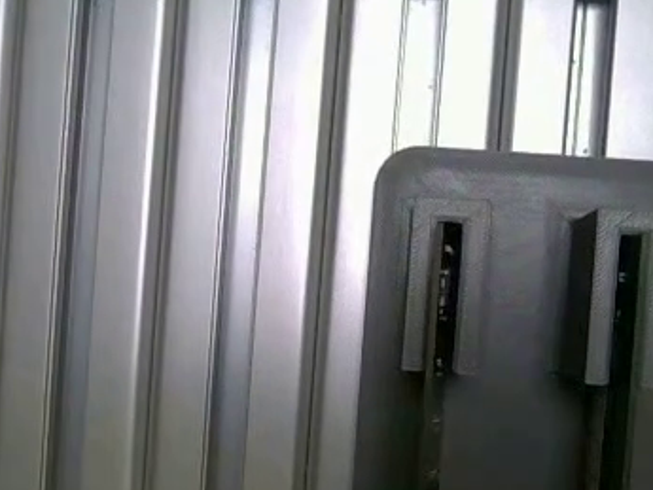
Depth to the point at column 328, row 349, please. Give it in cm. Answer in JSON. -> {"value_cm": 17.7}
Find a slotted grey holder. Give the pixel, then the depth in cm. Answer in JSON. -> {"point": [513, 489], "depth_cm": 16.3}
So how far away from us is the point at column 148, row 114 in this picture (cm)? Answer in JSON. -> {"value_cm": 18.8}
